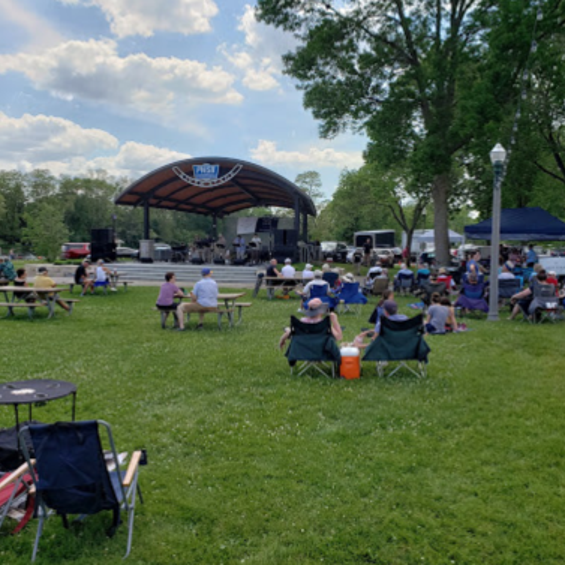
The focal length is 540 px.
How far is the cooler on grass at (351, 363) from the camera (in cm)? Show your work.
Edge pixels: (350, 346), (350, 379)
Actual size ≈ 41.6 cm
Size in the image = 379 − 346 = 33 px
Depth = focal length × actual size / size in the image = 540 × 41.6 / 33 = 680.7 cm
